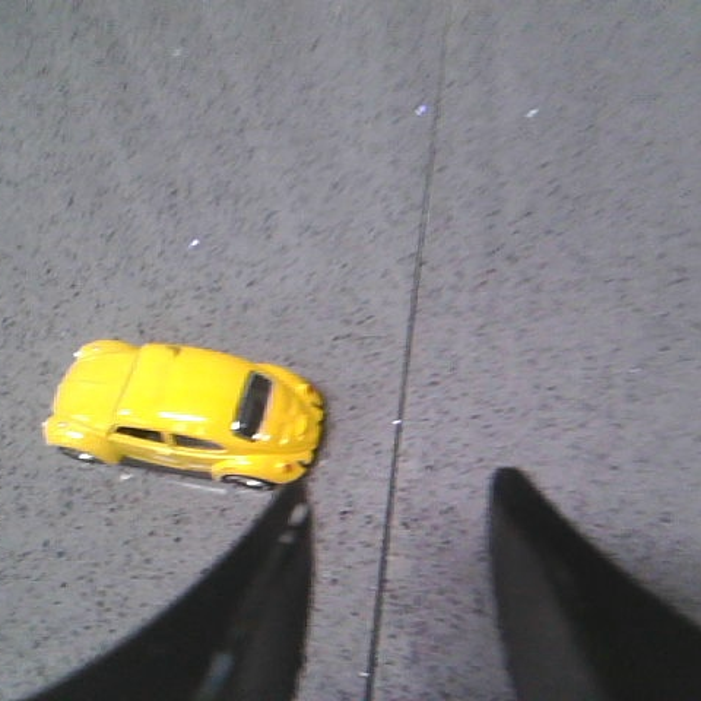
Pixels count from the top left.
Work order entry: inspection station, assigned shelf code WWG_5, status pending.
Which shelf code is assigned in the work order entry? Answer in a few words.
WWG_5

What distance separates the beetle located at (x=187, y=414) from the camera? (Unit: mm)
261 mm

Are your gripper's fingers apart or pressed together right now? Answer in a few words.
Apart, the gripper is open

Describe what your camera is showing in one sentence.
A yellow toy Beetle car sits on a speckled grey surface with a thin dark line running across it, and two blurry dark gripper fingers show at the bottom.

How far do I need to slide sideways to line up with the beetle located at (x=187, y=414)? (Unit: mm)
Left 79 mm

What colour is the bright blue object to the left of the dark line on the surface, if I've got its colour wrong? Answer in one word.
Yellow

